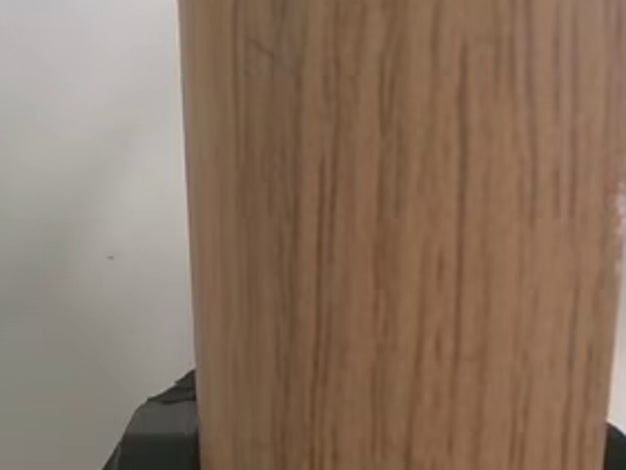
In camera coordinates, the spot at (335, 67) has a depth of 59 mm.
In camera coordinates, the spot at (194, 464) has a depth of 73 mm.
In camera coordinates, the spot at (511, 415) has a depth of 60 mm.
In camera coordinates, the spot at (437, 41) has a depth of 59 mm.
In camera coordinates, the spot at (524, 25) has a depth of 60 mm.
